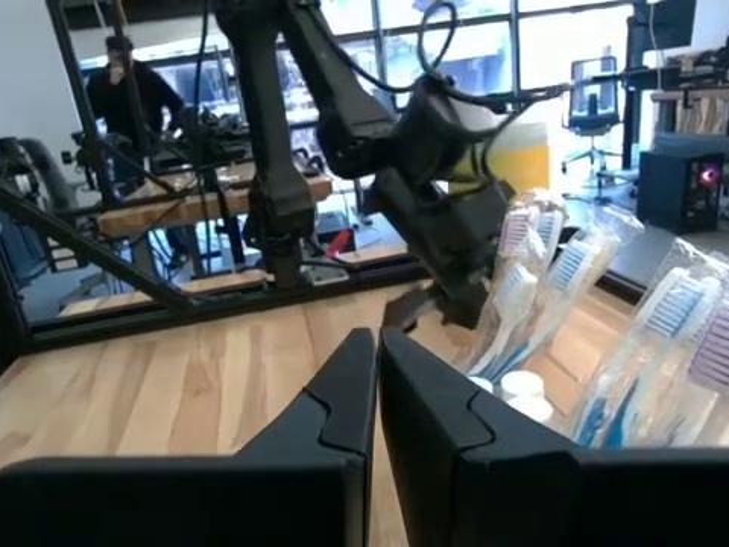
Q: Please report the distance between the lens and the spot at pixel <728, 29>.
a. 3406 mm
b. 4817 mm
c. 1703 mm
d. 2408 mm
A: a
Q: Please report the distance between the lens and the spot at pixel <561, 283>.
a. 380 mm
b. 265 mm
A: b
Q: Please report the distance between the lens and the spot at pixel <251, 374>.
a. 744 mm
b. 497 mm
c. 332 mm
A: b
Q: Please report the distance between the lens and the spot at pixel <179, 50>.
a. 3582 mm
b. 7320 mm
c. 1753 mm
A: a
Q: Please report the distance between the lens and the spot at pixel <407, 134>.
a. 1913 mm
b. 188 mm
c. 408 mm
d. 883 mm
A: c
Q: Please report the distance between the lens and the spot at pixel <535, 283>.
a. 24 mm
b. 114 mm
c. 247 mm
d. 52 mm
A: c
